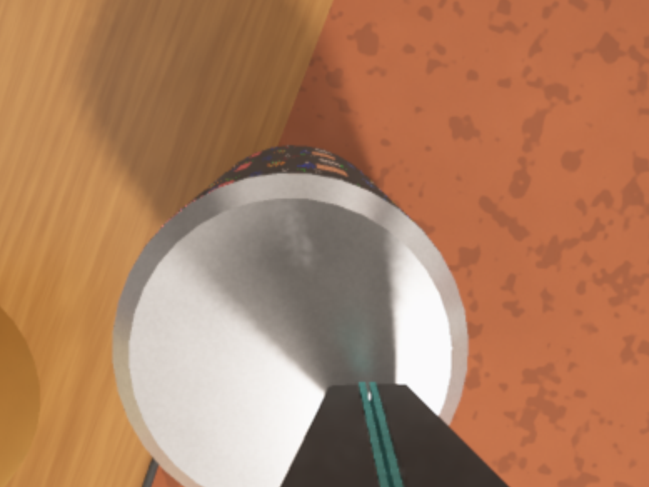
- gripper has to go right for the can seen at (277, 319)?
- no
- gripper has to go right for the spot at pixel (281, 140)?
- no
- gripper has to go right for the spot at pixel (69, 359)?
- no
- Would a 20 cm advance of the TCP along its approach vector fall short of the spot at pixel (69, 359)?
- no
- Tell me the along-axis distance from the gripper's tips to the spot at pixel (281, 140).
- Around 12.5 cm to go.
